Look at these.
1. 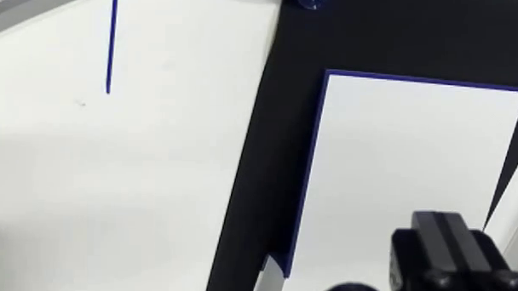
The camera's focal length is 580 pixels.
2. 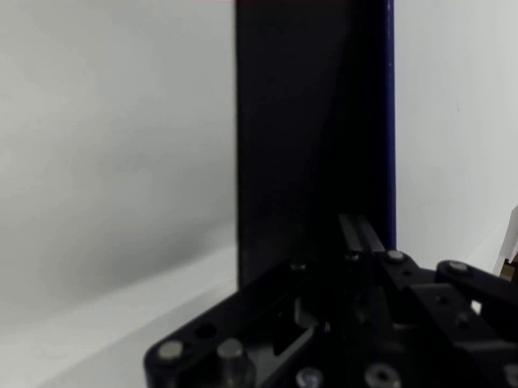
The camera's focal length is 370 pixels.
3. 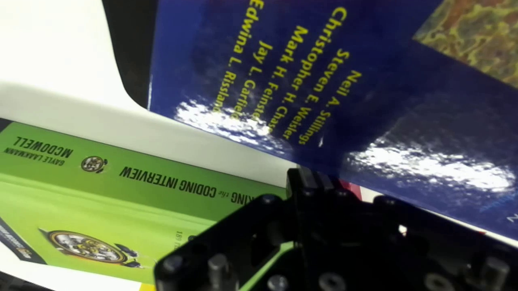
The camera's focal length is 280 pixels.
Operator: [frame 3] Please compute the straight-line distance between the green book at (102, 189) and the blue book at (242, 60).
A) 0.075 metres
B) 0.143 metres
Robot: B)
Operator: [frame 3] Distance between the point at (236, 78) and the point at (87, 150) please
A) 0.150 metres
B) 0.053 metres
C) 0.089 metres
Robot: A)
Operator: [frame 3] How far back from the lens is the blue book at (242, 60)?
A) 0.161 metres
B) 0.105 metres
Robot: B)
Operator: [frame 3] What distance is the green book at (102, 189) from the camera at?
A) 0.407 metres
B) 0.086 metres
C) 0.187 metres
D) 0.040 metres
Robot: C)
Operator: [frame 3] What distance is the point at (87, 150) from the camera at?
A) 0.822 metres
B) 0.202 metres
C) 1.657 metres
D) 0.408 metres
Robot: B)
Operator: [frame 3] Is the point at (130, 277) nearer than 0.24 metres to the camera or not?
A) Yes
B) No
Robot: B)
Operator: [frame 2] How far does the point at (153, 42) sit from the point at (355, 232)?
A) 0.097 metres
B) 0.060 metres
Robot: A)
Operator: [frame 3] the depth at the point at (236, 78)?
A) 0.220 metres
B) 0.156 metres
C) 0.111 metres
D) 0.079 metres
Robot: C)
